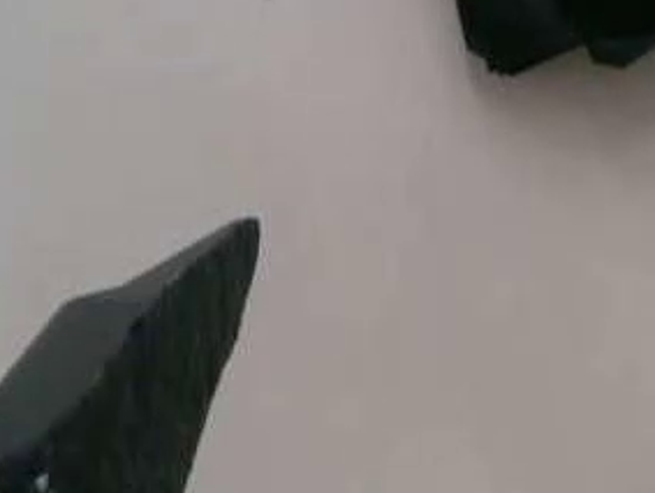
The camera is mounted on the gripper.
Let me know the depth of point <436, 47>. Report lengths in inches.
About 20.1 inches.
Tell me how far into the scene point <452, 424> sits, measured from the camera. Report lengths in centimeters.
53.6 centimeters, roughly.
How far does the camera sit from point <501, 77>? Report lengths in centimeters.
51.3 centimeters or so.
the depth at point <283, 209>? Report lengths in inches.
Somewhere near 20.4 inches.
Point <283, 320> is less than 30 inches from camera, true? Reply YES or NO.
YES
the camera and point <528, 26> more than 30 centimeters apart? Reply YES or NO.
YES
